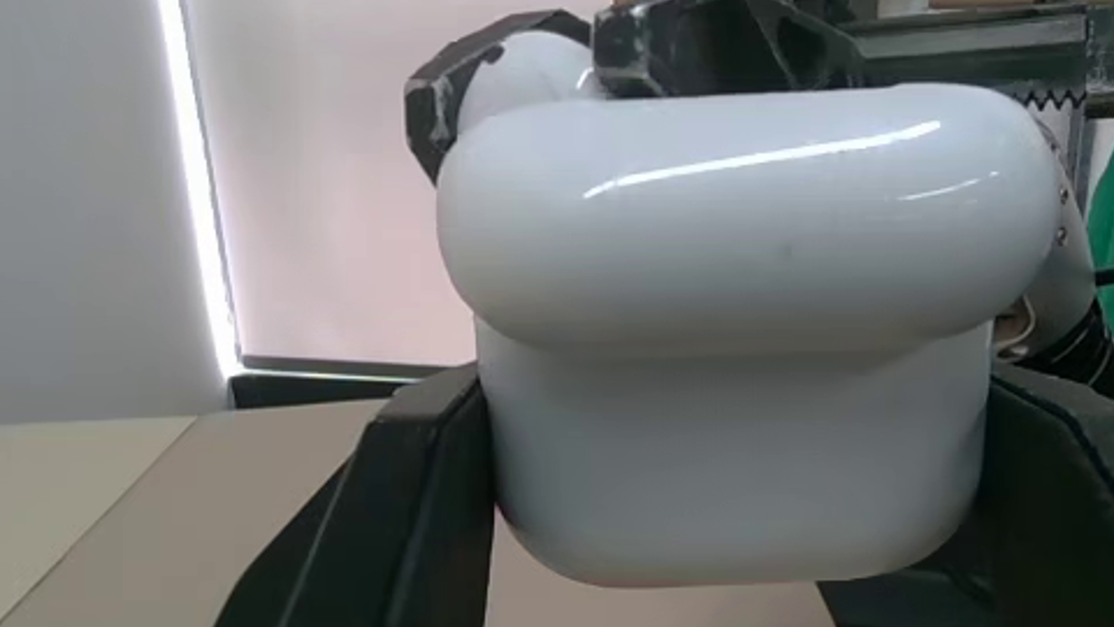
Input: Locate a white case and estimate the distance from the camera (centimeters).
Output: column 748, row 326, 7.4 centimetres
